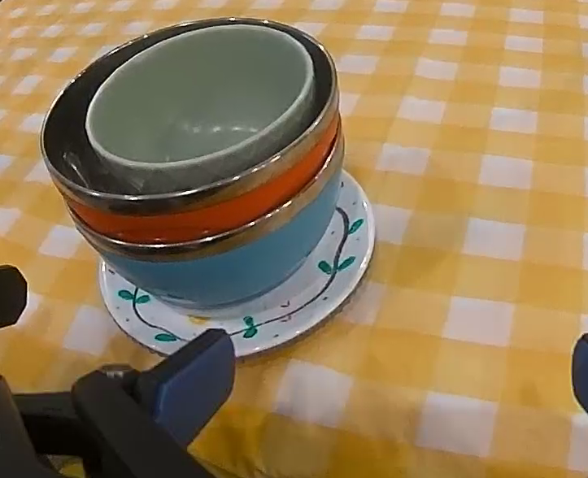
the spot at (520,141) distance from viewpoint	351 mm
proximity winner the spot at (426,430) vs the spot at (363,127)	The spot at (426,430)
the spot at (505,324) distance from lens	264 mm
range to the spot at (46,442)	92 mm
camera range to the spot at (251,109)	258 mm
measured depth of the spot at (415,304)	282 mm
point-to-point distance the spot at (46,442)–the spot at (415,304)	214 mm
